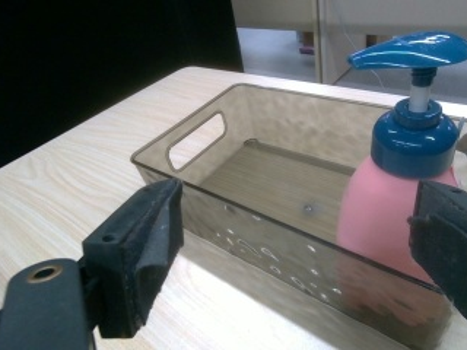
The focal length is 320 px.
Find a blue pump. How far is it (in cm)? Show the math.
Location: (413, 131)
Edges: (407, 36), (439, 172)
Span in pixels = √((439 - 407)² + (172 - 36)²) = 140 px
Actual span ≈ 6.2 cm
Depth = focal length · actual span / span in pixels = 320 · 6.2 / 140 = 14.2 cm
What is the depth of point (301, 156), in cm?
36.1
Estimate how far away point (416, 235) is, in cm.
9.7
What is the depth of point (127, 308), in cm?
6.7
